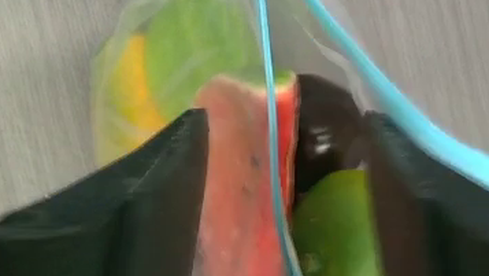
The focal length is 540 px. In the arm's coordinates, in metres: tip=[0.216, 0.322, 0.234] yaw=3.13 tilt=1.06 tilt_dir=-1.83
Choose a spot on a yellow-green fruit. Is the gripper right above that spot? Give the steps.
Yellow-green fruit: pixel (333, 228)
Where the gripper would land: (156, 129)
Offset right in the picture ≈ 0.051 m
Offset up in the picture ≈ -0.041 m
Picture right, in the arm's axes = (cos(yaw), sin(yaw)) = (cos(3.13), sin(3.13)) = (-1.000, 0.012)
Picture up, in the arm's axes = (-sin(yaw), cos(yaw)) = (-0.012, -1.000)
Move = offset right * picture right + offset up * picture up = 0.051 * (-1.000, 0.012) + (-0.041) * (-0.012, -1.000) = (-0.051, 0.042) m
New position = tip + move = (0.216, 0.322) + (-0.051, 0.042) = (0.165, 0.364) m
Distance to move = sqrt((-0.051)^2 + 0.042^2) = 0.066 m
Lined up (within 0.02 m)? 0.066 >= 0.02, so no
